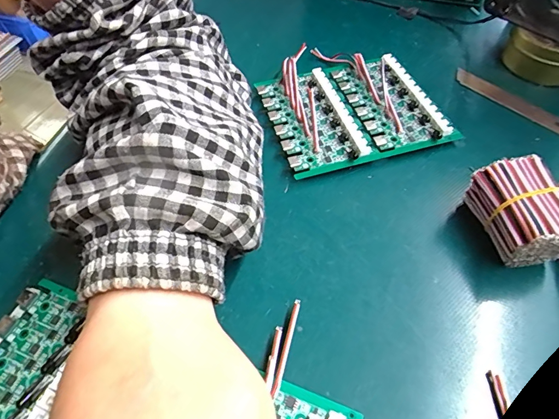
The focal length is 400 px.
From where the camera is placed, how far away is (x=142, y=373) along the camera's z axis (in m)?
0.138

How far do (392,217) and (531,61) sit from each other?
18.3 cm

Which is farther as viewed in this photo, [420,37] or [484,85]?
[420,37]

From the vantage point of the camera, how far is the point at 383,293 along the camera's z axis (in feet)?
0.742

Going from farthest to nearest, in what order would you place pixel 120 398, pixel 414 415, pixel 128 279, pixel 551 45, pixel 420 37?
pixel 420 37 > pixel 551 45 > pixel 414 415 > pixel 128 279 > pixel 120 398

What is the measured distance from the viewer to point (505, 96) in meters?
0.311

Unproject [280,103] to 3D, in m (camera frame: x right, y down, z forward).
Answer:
(0.000, -0.082, 0.308)

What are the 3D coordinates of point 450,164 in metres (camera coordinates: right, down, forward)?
(0.119, -0.032, 0.281)

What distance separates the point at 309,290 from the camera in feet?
0.754

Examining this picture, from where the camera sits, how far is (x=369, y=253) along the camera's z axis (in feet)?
0.792

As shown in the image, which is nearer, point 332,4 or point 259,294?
point 259,294

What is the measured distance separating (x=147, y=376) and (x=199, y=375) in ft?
0.056

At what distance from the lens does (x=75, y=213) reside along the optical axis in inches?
7.11

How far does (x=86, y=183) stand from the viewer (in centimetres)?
19.6

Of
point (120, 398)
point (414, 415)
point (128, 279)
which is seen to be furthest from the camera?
point (414, 415)

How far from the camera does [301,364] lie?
0.672ft

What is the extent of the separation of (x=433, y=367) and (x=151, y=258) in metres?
0.146

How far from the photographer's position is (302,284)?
0.231 m

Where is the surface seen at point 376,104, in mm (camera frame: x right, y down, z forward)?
(74, -79, 303)

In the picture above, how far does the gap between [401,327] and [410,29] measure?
30.4cm

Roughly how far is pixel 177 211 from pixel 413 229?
0.484 feet

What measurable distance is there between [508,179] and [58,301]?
254mm
